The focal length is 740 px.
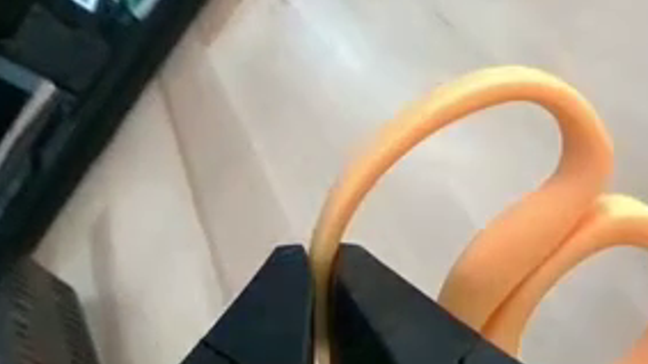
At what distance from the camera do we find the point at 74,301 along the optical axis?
0.32m

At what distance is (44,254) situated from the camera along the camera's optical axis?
0.39 metres

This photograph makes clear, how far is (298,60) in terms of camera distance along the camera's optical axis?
261 millimetres

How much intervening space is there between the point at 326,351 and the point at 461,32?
122 mm

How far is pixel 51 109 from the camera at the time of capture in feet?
1.34

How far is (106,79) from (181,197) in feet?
0.35

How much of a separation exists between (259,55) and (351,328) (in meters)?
0.21

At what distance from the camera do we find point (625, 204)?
0.12 meters

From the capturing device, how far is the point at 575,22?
172 millimetres

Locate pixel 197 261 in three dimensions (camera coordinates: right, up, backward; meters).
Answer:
(-0.044, -0.028, -0.258)

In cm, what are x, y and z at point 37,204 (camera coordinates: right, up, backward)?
(-15.1, -1.2, -38.3)

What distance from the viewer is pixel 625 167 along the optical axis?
0.15 metres

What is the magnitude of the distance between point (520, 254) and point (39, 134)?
34.1 centimetres

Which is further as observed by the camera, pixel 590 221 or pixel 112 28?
pixel 112 28

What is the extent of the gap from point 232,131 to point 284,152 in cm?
4.1

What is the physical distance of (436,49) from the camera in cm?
20.5

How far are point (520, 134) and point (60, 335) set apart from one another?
7.35 inches

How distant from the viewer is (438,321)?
0.08 meters

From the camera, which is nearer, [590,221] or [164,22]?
[590,221]

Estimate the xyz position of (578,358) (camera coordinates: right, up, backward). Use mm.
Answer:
(46, -32, -140)
